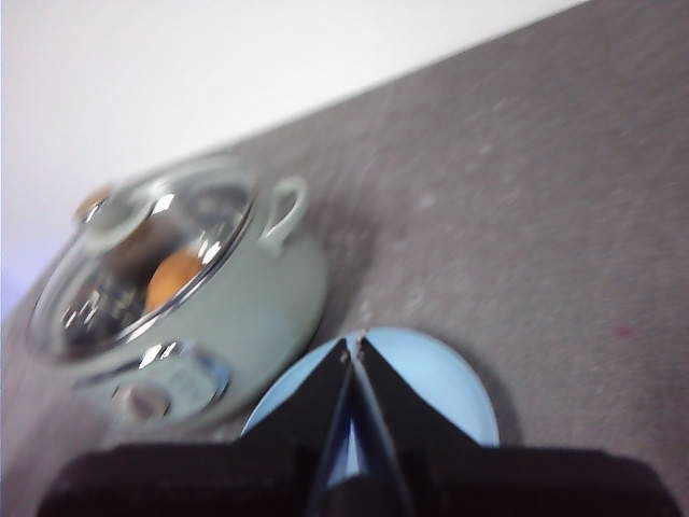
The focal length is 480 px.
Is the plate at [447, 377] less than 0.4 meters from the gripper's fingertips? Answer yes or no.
yes
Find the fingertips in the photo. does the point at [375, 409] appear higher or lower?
lower
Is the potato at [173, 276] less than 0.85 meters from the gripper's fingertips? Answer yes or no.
yes
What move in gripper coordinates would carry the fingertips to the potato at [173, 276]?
left 0.160 meters, then down 0.102 meters, then forward 0.286 meters
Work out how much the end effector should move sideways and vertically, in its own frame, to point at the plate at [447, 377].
right 0.067 meters, then down 0.132 meters
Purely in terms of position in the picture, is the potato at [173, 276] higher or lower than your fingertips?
higher
